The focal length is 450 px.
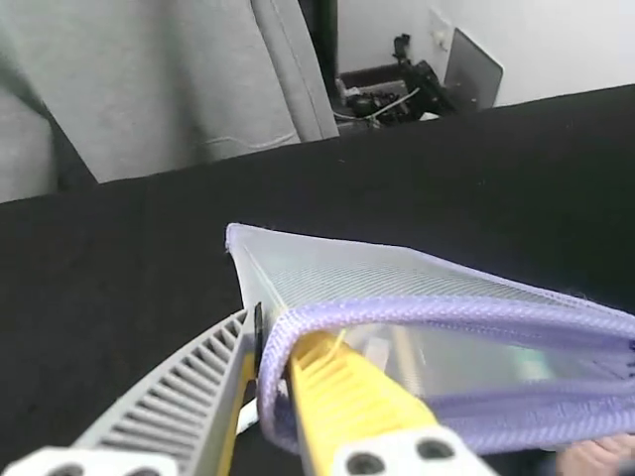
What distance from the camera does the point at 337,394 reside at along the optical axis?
0.318 feet

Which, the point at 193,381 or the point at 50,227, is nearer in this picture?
the point at 193,381

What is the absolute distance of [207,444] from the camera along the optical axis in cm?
8.3

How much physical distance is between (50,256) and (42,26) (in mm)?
256

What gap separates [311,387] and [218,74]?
1.759ft

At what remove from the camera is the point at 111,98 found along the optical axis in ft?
1.752

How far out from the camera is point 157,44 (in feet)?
1.699

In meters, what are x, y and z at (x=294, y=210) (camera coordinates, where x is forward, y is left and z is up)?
(0.417, 0.011, 0.019)

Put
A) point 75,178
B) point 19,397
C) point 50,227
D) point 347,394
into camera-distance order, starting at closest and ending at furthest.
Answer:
1. point 347,394
2. point 19,397
3. point 50,227
4. point 75,178

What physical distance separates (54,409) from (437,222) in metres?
0.327

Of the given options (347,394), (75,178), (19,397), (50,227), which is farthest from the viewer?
(75,178)

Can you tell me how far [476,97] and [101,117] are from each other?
0.732 meters

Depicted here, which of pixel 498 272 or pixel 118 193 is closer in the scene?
pixel 498 272

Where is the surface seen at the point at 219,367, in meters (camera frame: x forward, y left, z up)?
(0.104, 0.020, -0.031)

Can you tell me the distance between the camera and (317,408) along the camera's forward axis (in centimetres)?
9.4

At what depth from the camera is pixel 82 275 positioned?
15.57 inches

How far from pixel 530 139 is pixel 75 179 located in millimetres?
554

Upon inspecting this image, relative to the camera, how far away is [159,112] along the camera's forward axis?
557 mm

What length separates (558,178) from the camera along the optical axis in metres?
0.407

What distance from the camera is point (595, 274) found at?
1.113 feet

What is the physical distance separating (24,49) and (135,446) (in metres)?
0.567

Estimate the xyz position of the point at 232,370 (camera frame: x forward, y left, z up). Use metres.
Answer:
(0.104, 0.017, -0.032)
